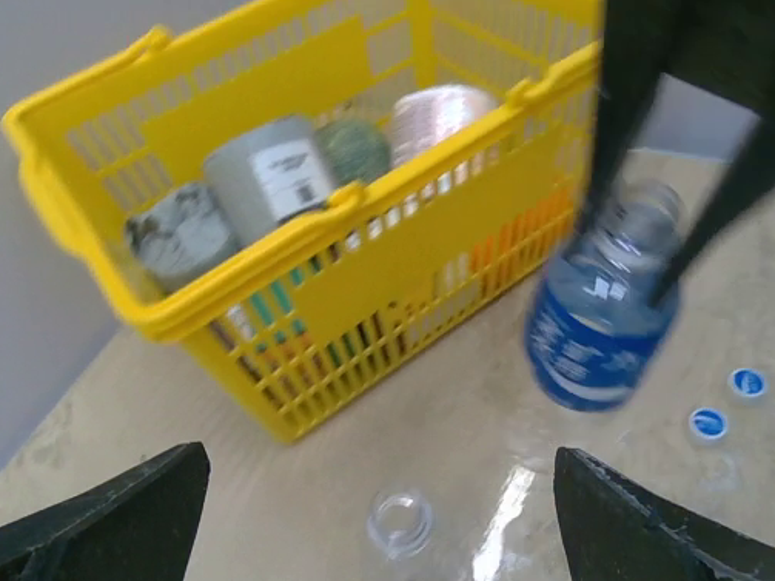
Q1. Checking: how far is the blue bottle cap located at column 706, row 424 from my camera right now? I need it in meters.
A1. 0.498 meters

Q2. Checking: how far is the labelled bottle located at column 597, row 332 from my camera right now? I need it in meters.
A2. 0.248 meters

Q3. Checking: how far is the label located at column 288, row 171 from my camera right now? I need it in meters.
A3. 0.513 meters

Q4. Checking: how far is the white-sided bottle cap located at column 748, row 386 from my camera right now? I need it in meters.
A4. 0.511 meters

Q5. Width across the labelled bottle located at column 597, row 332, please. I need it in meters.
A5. 0.056 meters

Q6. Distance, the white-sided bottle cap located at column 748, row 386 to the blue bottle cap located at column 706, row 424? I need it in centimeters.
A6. 5.4 centimeters

